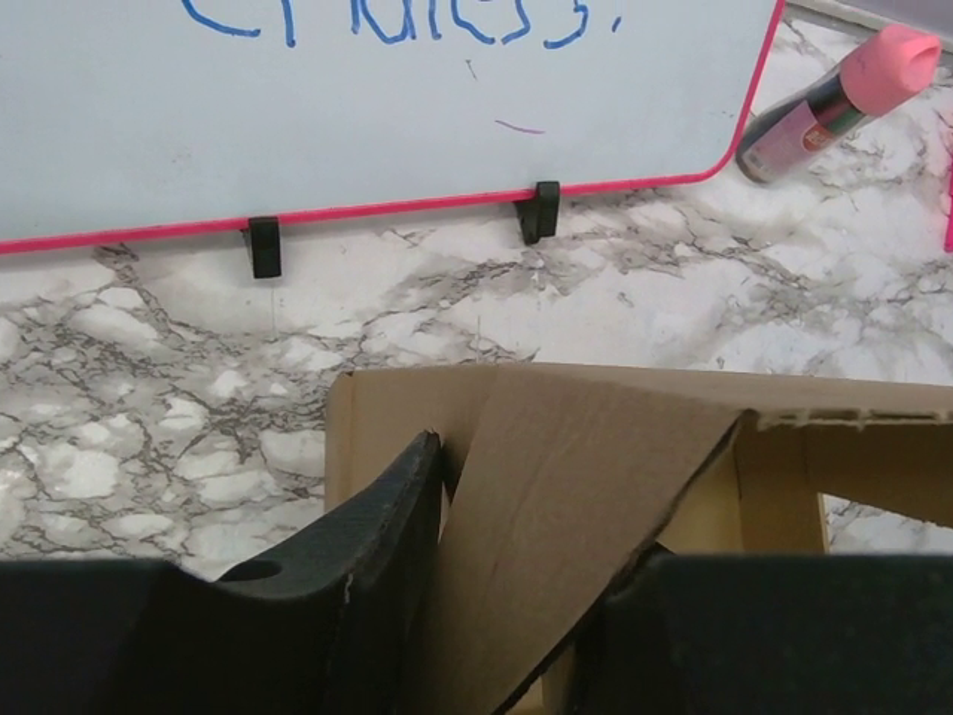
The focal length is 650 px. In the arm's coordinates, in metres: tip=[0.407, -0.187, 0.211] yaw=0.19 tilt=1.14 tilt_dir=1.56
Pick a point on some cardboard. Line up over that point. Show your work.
Cardboard: pixel (609, 455)
Where the gripper would land: (347, 485)
Gap right in the picture ≈ -0.010 m, after correcting for the viewing angle (in raw pixels, the point is right of the landing spot)
Gap up in the picture ≈ -0.008 m, after correcting for the viewing angle (in raw pixels, the point is above the landing spot)
Picture right, in the arm's axes = (cos(yaw), sin(yaw)) = (cos(0.19), sin(0.19)) = (0.982, 0.189)
Picture up, in the arm's axes = (-sin(yaw), cos(yaw)) = (-0.189, 0.982)
Move = gap right × picture right + gap up × picture up = -0.010 × (0.982, 0.189) + (-0.008) × (-0.189, 0.982) = (-0.008, -0.010) m
Target = tip + move = (0.407, -0.187) + (-0.008, -0.010) = (0.399, -0.197) m
Distance to move = √((-0.008)² + (-0.010)²) = 0.013 m
Already lined up (within 0.02 m)? 0.013 < 0.02, so yes
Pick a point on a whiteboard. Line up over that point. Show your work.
Whiteboard: pixel (96, 119)
Where the gripper would land: (347, 485)
Gap right in the picture ≈ -0.115 m
Gap up in the picture ≈ 0.136 m
Picture right, in the arm's axes = (cos(yaw), sin(yaw)) = (cos(0.19), sin(0.19)) = (0.982, 0.189)
Picture up, in the arm's axes = (-sin(yaw), cos(yaw)) = (-0.189, 0.982)
Move = gap right × picture right + gap up × picture up = -0.115 × (0.982, 0.189) + 0.136 × (-0.189, 0.982) = (-0.139, 0.112) m
Target = tip + move = (0.407, -0.187) + (-0.139, 0.112) = (0.268, -0.075) m
Distance to move = √((-0.139)² + 0.112²) = 0.179 m
Already lined up (within 0.02 m)? 0.179 ≥ 0.02, so no
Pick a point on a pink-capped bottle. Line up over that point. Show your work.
Pink-capped bottle: pixel (885, 70)
Where the gripper would land: (347, 485)
Gap right in the picture ≈ 0.260 m
Gap up in the picture ≈ 0.223 m
Picture right, in the arm's axes = (cos(yaw), sin(yaw)) = (cos(0.19), sin(0.19)) = (0.982, 0.189)
Picture up, in the arm's axes = (-sin(yaw), cos(yaw)) = (-0.189, 0.982)
Move = gap right × picture right + gap up × picture up = 0.260 × (0.982, 0.189) + 0.223 × (-0.189, 0.982) = (0.213, 0.268) m
Target = tip + move = (0.407, -0.187) + (0.213, 0.268) = (0.620, 0.081) m
Distance to move = √(0.213² + 0.268²) = 0.342 m
Already lined up (within 0.02 m)? 0.342 ≥ 0.02, so no
